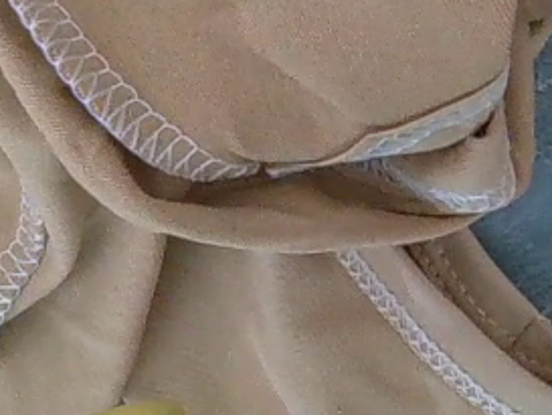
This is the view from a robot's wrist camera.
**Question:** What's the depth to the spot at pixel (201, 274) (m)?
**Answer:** I'd say 0.172 meters.

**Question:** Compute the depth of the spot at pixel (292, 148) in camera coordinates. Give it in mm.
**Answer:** Roughly 121 millimeters from the viewpoint.

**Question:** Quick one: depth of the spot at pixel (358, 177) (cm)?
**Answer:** Its depth is about 13.8 centimeters.

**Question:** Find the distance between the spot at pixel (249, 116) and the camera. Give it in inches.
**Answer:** 4.8 inches, roughly.

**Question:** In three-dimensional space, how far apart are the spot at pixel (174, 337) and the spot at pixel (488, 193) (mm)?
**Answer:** Around 81 millimeters.

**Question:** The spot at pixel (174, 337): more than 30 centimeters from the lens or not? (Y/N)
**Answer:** N.

